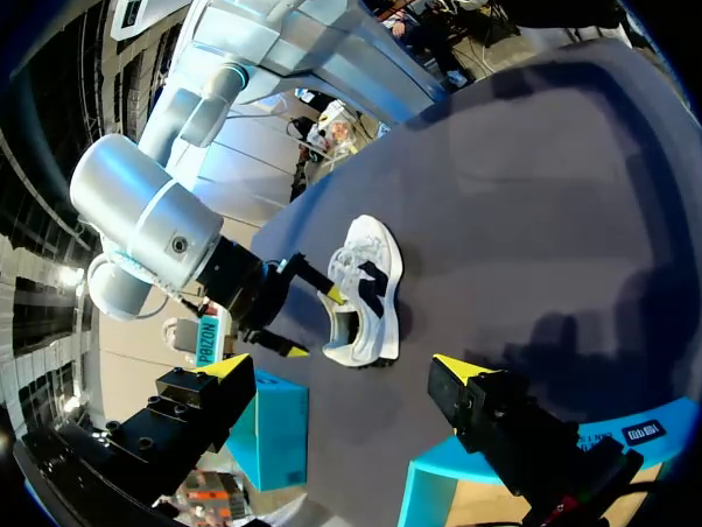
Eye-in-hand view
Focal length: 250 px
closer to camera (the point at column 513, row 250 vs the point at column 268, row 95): the point at column 513, row 250
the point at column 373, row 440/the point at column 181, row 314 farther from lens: the point at column 181, row 314
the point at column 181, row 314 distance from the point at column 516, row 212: 2525 millimetres
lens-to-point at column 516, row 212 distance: 302 millimetres
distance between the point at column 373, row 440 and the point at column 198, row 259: 427 millimetres
